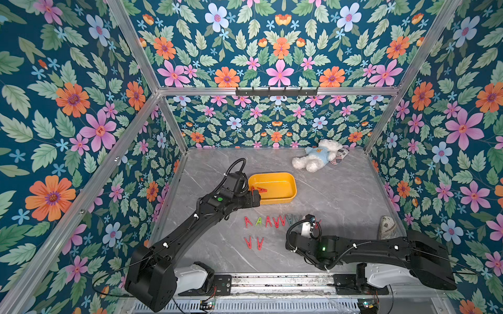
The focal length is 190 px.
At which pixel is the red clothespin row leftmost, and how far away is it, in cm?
(247, 220), 91.9 cm
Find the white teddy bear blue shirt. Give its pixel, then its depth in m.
(316, 157), 1.080 m
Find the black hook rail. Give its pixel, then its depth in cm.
(253, 92), 93.8 cm
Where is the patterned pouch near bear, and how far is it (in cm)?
(341, 153), 115.9 cm
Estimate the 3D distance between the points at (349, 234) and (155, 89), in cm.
115.9
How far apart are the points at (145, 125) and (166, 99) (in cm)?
19.9
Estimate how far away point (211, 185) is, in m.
1.06
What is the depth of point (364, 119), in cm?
110.2
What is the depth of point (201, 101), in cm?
100.4
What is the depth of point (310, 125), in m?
1.13
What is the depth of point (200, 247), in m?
0.86
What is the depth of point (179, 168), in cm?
118.1
